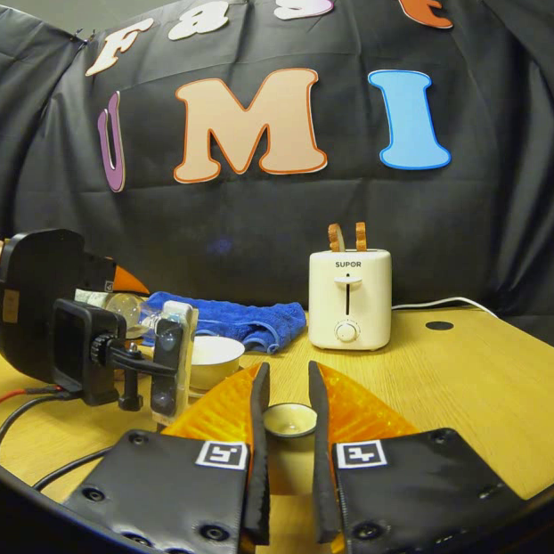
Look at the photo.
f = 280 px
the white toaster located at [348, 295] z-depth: 404 mm.
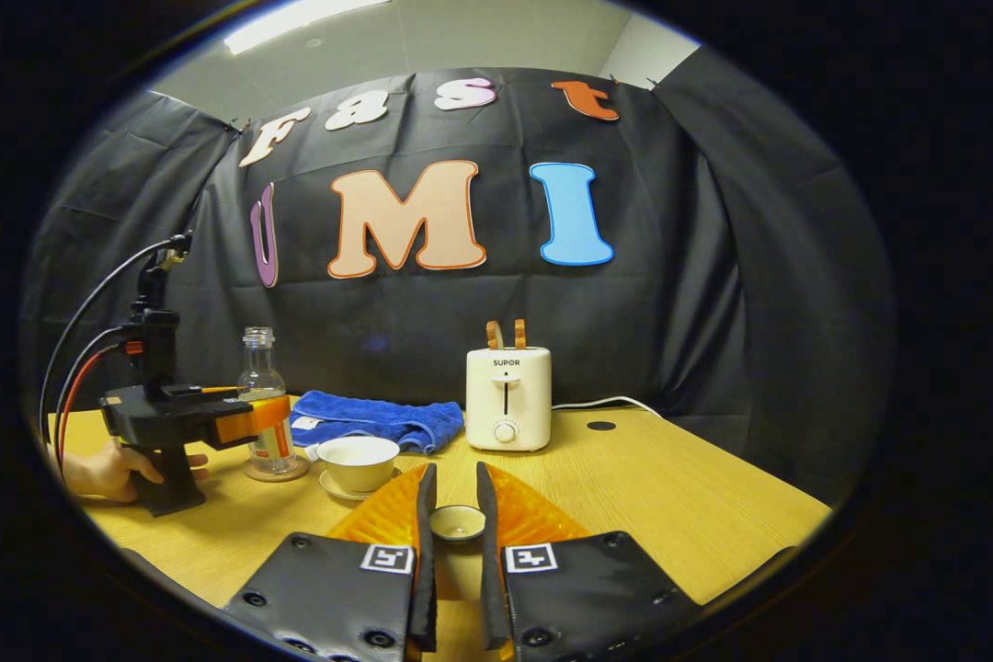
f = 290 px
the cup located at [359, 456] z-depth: 302 mm.
